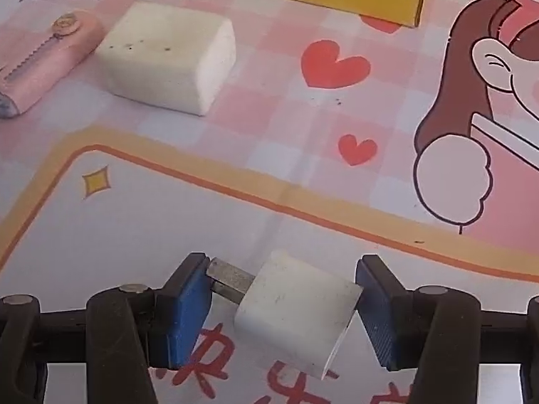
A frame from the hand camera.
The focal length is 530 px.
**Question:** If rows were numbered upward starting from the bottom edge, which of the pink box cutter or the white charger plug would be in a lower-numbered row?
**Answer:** the white charger plug

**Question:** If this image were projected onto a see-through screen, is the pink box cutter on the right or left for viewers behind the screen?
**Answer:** right

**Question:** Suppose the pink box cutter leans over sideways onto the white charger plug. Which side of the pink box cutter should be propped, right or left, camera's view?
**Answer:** right

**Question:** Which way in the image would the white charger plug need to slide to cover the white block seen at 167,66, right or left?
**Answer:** left

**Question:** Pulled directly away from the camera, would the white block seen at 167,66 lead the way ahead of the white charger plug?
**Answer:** yes

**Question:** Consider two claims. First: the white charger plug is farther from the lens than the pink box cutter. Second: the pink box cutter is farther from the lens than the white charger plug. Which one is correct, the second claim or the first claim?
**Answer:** the second claim

